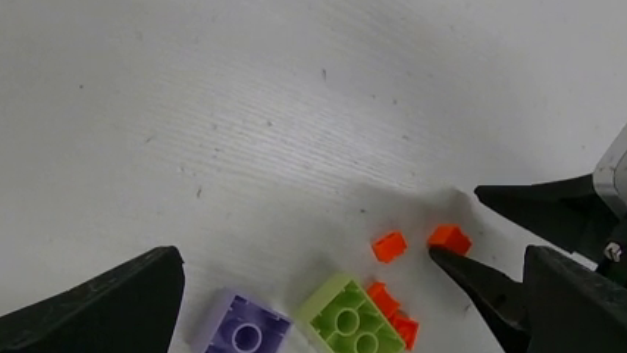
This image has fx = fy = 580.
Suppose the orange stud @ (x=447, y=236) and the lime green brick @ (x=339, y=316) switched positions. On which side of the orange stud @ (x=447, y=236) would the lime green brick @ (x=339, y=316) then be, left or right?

right

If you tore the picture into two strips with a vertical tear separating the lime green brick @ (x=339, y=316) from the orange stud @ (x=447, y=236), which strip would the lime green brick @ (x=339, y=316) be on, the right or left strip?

left

